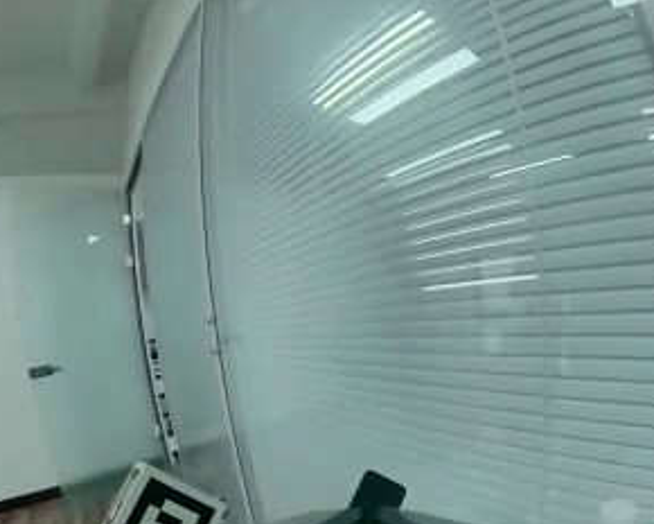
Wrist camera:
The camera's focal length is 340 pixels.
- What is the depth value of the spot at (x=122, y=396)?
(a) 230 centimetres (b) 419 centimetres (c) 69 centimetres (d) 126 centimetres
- (a)
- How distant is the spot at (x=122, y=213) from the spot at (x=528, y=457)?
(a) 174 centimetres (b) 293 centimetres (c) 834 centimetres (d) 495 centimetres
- (b)
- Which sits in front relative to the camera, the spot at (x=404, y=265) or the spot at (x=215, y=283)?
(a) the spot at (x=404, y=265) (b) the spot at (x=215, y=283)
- (a)
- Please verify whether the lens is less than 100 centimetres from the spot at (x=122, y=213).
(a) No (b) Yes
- (a)
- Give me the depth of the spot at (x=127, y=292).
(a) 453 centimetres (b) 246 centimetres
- (b)
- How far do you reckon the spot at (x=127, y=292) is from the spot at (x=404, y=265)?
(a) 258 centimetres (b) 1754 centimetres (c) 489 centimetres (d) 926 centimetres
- (a)
